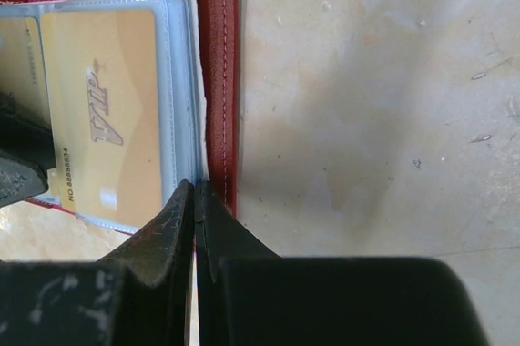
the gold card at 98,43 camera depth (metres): 0.148
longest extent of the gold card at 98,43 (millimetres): 86
